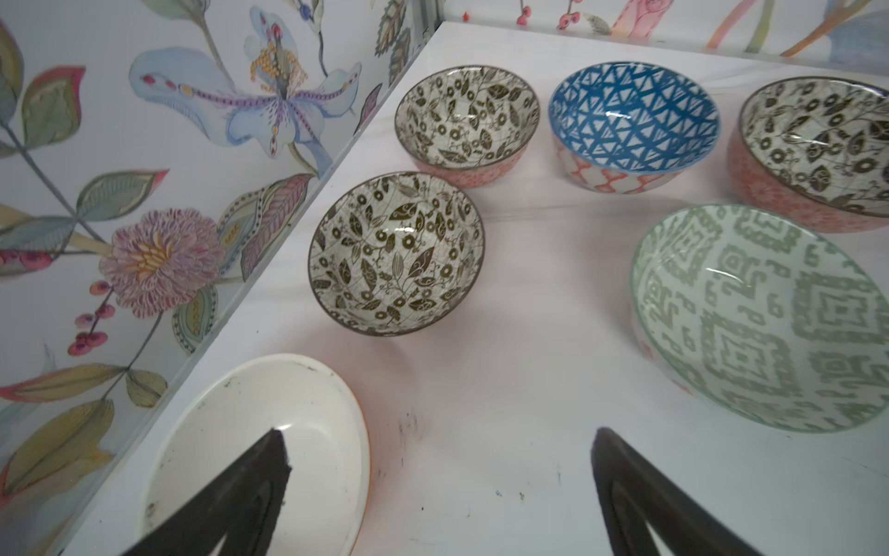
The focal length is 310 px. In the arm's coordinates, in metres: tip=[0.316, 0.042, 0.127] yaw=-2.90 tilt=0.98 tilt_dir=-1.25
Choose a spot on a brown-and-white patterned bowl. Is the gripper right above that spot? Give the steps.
Brown-and-white patterned bowl: pixel (810, 140)
Spot straight below the gripper: (459, 454)
Error right in the picture ~ 0.284 m
Error up in the picture ~ 0.196 m
Picture right, in the arm's axes = (cos(yaw), sin(yaw)) = (cos(-2.90), sin(-2.90)) = (-0.971, -0.239)
Picture up, in the arm's axes = (-sin(yaw), cos(yaw)) = (0.239, -0.971)
Move = error right * picture right + error up * picture up = 0.284 * (-0.971, -0.239) + 0.196 * (0.239, -0.971) = (-0.229, -0.258) m
Goal = tip + move = (0.316, 0.042) + (-0.229, -0.258) = (0.087, -0.216) m
Distance to move = sqrt((-0.229)**2 + (-0.258)**2) = 0.345 m
Lined up (within 0.02 m)? 0.345 >= 0.02, so no
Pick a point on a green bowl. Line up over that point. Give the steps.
Green bowl: pixel (760, 315)
Spot straight below the gripper: (459, 454)
Error right in the picture ~ 0.194 m
Error up in the picture ~ 0.069 m
Picture right, in the arm's axes = (cos(yaw), sin(yaw)) = (cos(-2.90), sin(-2.90)) = (-0.971, -0.239)
Picture up, in the arm's axes = (-sin(yaw), cos(yaw)) = (0.239, -0.971)
Move = error right * picture right + error up * picture up = 0.194 * (-0.971, -0.239) + 0.069 * (0.239, -0.971) = (-0.172, -0.113) m
Goal = tip + move = (0.316, 0.042) + (-0.172, -0.113) = (0.144, -0.071) m
Distance to move = sqrt((-0.172)**2 + (-0.113)**2) = 0.206 m
Lined up before moving (within 0.02 m)? 0.206 >= 0.02, so no
